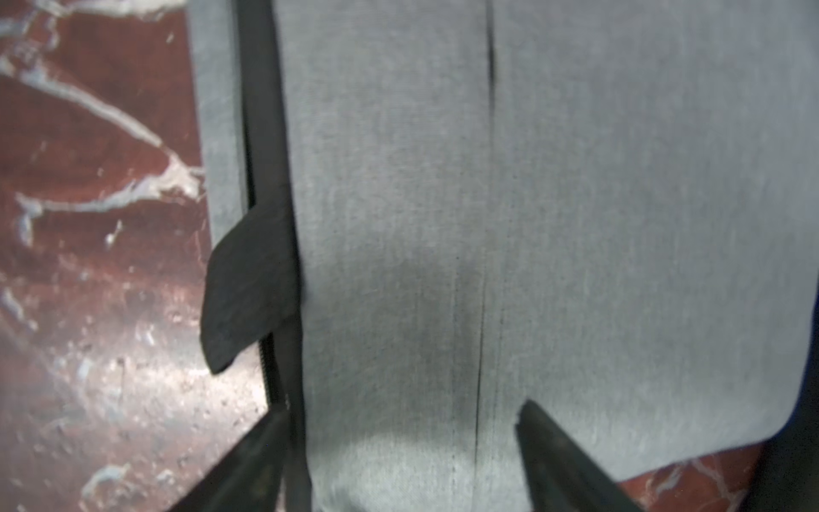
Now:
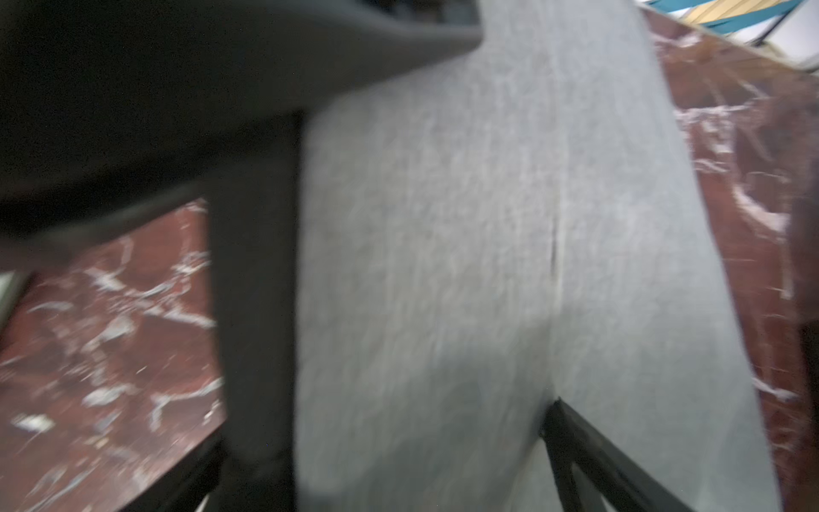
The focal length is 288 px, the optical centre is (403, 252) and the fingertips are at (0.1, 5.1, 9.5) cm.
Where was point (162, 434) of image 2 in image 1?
[41, 253]
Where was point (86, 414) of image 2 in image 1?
out of view
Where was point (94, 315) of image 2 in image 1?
out of view
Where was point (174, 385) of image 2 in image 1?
[50, 188]
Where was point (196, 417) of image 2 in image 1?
[92, 237]
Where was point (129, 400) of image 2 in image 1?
out of view
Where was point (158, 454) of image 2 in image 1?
[36, 276]
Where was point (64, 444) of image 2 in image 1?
out of view
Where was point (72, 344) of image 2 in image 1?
out of view
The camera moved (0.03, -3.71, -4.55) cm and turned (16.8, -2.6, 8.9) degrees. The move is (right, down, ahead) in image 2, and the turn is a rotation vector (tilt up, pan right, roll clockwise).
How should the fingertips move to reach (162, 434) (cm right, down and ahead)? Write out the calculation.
Same point in image 1: (41, 253)
Lens distortion: small
Without the rotation = (41, 253) rotated by (-16.8, 2.6, -8.9) degrees = (59, 395)
Parallax in x = 59 - 162 = -103 px
Pixels from centre = 59 - 403 = -344 px
Depth = (focal length · move right - pixels from centre · move ahead) / parallax = (288 · 0.03 - (-344) · (-4.55)) / (-103) = (8.64 - 1565.2) / (-103) = -1556.56 / (-103) = 15.1 cm
Right of the camera ≈ -12.7 cm
Down from the camera ≈ 8.9 cm
From the fingertips = (right, down, depth) - fingertips = (-12.7, 8.9, 15.1) - (0.1, 5.1, 9.5) = (-12.8, 3.8, 5.6) cm
Between the fingers? no
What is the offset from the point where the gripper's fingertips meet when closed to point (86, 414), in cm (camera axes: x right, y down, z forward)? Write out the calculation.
Same point in image 1: out of view, so can't triangulate
Depth ≈ 14.5 cm
Right of the camera ≈ -16.0 cm
Down from the camera ≈ 7.6 cm
From the fingertips = (right, down, depth) - fingertips = (-16.0, 7.6, 14.5) - (0.1, 5.1, 9.5) = (-16.1, 2.5, 5.0) cm
Between the fingers? no
